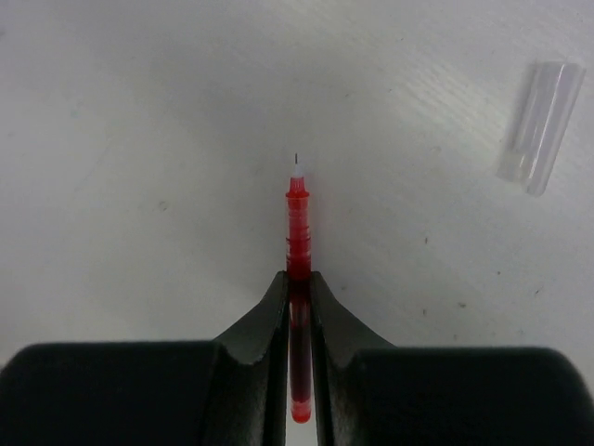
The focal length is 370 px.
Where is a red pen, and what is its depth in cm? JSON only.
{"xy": [298, 195], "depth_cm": 13.1}
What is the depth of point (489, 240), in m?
0.141
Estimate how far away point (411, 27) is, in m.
0.121
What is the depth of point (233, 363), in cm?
4.2
